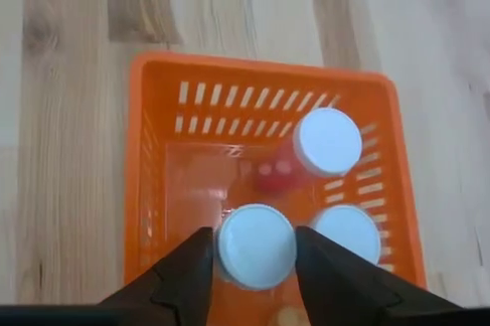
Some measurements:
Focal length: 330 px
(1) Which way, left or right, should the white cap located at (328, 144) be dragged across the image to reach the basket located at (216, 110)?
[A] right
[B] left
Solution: [B]
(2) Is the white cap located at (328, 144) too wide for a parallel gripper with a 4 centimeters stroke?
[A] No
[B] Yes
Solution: [A]
